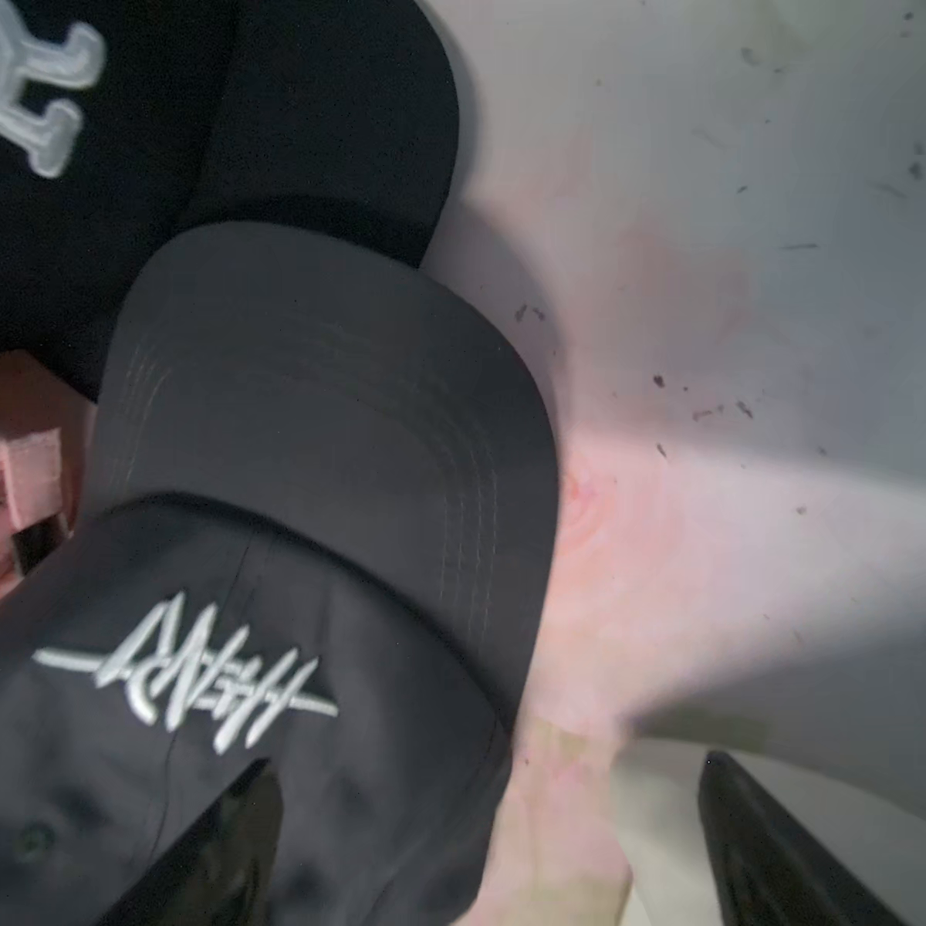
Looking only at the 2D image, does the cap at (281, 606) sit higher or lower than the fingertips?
higher
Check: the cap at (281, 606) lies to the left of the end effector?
yes
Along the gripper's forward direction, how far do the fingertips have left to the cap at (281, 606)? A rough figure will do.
5 cm
